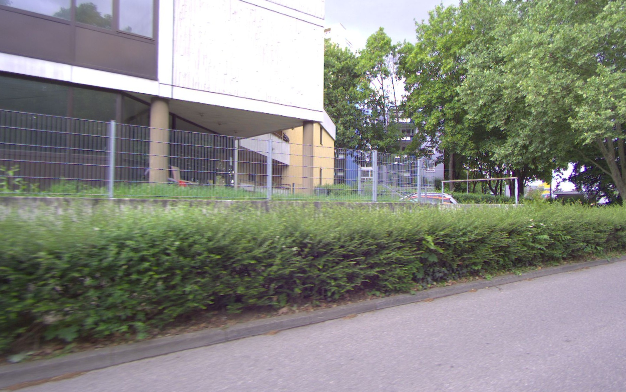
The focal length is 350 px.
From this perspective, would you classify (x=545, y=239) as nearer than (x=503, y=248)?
No

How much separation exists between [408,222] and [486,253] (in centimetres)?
189

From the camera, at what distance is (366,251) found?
468cm

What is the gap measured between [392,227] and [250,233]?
6.67 feet

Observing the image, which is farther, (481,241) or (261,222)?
(481,241)

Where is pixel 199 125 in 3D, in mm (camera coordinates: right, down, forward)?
(-3709, -2205, 11240)

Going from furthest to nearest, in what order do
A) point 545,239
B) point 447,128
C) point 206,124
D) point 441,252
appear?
point 447,128, point 206,124, point 545,239, point 441,252

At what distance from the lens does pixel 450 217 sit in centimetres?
544

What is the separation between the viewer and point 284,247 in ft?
13.5

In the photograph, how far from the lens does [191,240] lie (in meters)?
3.49

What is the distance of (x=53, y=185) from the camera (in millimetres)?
7241

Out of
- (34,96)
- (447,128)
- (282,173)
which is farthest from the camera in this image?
(447,128)

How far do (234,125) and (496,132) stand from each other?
28190 millimetres

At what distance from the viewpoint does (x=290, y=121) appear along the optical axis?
10.8 meters

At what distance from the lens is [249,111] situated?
9510 mm

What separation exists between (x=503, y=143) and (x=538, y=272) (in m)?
22.1

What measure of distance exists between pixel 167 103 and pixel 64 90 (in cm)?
212

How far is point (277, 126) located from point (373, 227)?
294 inches

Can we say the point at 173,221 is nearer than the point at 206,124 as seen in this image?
Yes

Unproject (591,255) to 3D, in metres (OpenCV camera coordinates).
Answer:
(6.59, 1.36, 8.17)

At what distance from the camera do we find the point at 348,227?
176 inches

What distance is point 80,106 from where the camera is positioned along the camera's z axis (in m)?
9.33

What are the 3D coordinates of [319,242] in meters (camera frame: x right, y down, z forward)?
(0.08, 0.54, 4.19)
